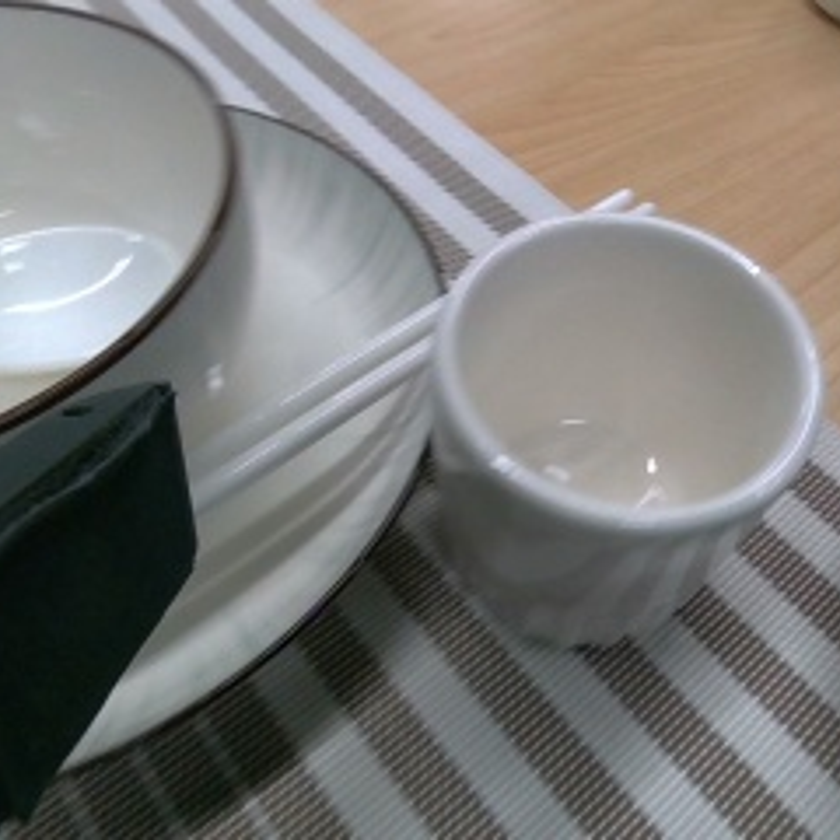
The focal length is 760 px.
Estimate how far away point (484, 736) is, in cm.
15.4
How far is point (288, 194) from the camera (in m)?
0.208
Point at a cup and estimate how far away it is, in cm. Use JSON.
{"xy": [624, 418], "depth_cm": 17.8}
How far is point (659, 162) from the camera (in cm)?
25.4
